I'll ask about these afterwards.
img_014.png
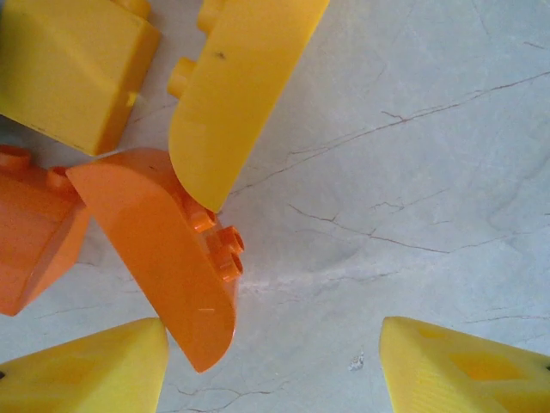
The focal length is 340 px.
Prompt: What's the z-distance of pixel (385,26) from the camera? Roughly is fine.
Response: approximately 0.10m

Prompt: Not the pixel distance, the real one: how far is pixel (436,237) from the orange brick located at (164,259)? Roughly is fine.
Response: approximately 0.09m

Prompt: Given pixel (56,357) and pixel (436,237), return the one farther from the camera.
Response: pixel (436,237)

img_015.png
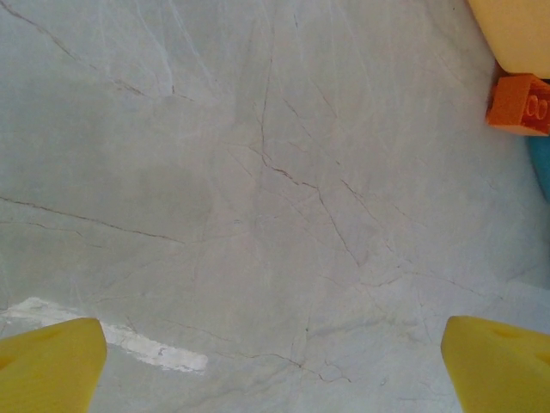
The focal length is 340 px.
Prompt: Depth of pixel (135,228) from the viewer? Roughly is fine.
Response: approximately 0.13m

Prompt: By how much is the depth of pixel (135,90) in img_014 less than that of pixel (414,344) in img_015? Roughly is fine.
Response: 0.15m

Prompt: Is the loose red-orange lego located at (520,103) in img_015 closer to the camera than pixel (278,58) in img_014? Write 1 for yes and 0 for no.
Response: 0

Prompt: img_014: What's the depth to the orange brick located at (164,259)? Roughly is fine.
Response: approximately 0.08m

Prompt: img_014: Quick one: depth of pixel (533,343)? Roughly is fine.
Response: approximately 0.13m

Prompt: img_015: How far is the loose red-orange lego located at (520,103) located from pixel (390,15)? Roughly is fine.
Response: approximately 0.11m

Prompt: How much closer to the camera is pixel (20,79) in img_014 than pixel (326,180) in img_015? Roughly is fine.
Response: 0.09m

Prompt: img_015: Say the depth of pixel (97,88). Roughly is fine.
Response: approximately 0.11m

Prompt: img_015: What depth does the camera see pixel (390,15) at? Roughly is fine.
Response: approximately 0.17m

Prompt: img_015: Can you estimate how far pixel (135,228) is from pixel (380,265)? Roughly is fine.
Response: approximately 0.15m

